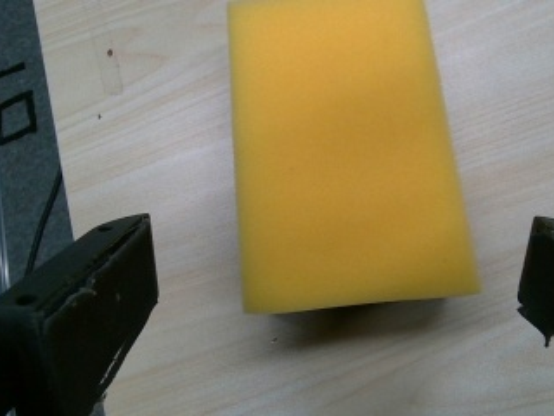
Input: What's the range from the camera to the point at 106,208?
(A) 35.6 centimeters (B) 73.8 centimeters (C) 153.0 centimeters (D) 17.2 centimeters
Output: D
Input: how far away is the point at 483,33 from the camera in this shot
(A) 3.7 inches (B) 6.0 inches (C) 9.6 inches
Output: B
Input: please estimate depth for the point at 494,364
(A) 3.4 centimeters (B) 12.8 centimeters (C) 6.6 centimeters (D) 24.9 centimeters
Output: B
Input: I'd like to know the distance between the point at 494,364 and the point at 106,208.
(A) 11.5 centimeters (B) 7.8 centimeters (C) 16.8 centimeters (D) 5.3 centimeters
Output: C
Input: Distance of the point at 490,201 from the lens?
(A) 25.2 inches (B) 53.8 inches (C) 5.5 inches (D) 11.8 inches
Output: C
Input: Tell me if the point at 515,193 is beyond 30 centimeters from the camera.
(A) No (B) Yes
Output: A
